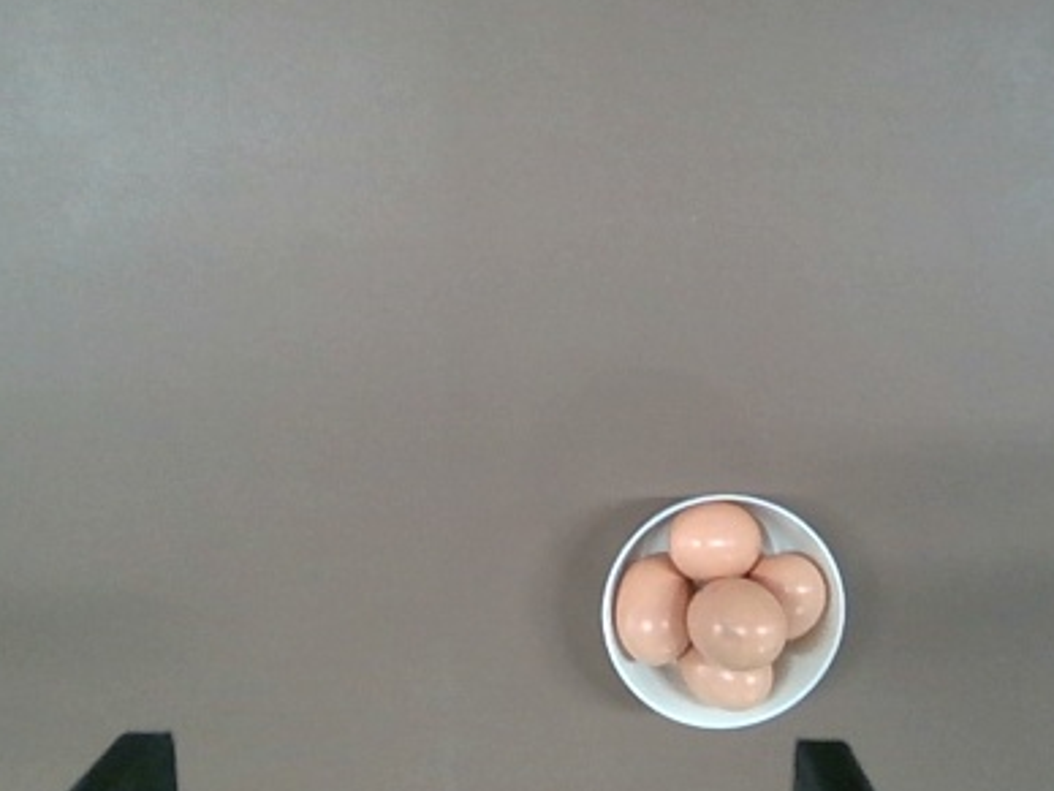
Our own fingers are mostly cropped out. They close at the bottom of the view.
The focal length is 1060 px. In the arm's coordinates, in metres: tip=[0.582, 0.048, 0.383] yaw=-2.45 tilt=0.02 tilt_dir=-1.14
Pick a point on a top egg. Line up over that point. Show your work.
Top egg: at (715, 536)
Going straight down, the gripper lands at: (532, 420)
Offset right in the image: about 0.088 m
Offset up in the image: about -0.051 m
Image right, in the arm's axes = (cos(yaw), sin(yaw)) = (cos(-2.45), sin(-2.45)) = (-0.770, -0.638)
Image up, in the arm's axes = (-sin(yaw), cos(yaw)) = (0.638, -0.770)
Move = offset right * image right + offset up * image up = 0.088 * (-0.770, -0.638) + (-0.051) * (0.638, -0.770) = (-0.100, -0.017) m
Goal = tip + move = (0.582, 0.048) + (-0.100, -0.017) = (0.482, 0.031) m
Length of the move = sqrt((-0.100)^2 + (-0.017)^2) = 0.101 m
Lined up before the move (within 0.02 m)? 0.101 >= 0.02, so no
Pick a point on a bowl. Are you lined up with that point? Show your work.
Bowl: at (808, 659)
Going straight down, the gripper lands at: (532, 420)
Offset right in the image: about 0.135 m
Offset up in the image: about -0.117 m
Image right, in the arm's axes = (cos(yaw), sin(yaw)) = (cos(-2.45), sin(-2.45)) = (-0.770, -0.638)
Image up, in the arm's axes = (-sin(yaw), cos(yaw)) = (0.638, -0.770)
Move = offset right * image right + offset up * image up = 0.135 * (-0.770, -0.638) + (-0.117) * (0.638, -0.770) = (-0.179, 0.004) m
Goal = tip + move = (0.582, 0.048) + (-0.179, 0.004) = (0.403, 0.052) m
Length of the move = sqrt((-0.179)^2 + 0.004^2) = 0.179 m
Lined up (within 0.02 m)? 0.179 >= 0.02, so no
